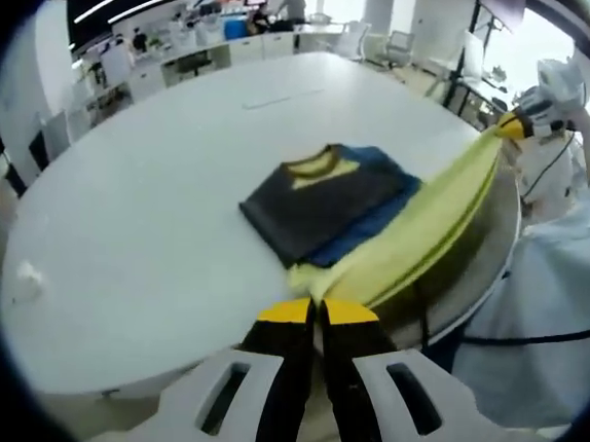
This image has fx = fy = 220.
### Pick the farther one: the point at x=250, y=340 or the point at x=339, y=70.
point at x=339, y=70

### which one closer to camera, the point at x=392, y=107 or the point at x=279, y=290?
point at x=279, y=290

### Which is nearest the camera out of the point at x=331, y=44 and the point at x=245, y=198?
point at x=245, y=198

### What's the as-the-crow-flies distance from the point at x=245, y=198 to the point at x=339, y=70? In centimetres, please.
87.6

